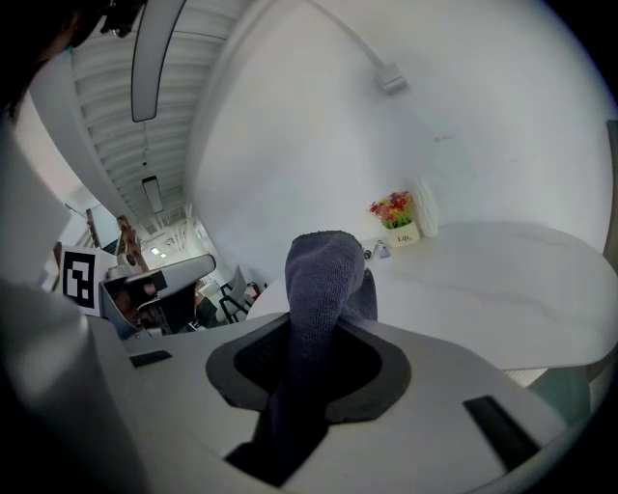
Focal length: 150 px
**Where along the depth axis is the dark blue-grey terry cloth at [324, 264], counting from the camera, in cm? A rough figure will do.**
About 10 cm.

**Depth of the surface at [220, 193] from the viewer, in cm? A rough figure will do.**
About 136 cm.

**how far the surface at [192, 229] from the surface at [268, 353]
[cm] A rough figure will do.**
About 440 cm.

**Give me the depth of the surface at [410, 130]. [cm] A rough figure will do.**
About 37 cm.

**Next: the surface at [416, 139] or the surface at [268, 353], which is closer to the camera?**
The surface at [268, 353].

**What distance separates the surface at [410, 130] from the dark blue-grey terry cloth at [324, 264], in cm? A rough figure will do.**
About 60 cm.

**Distance from the surface at [220, 193] to the surface at [416, 139], in cm? A rough figure will do.**
About 166 cm.

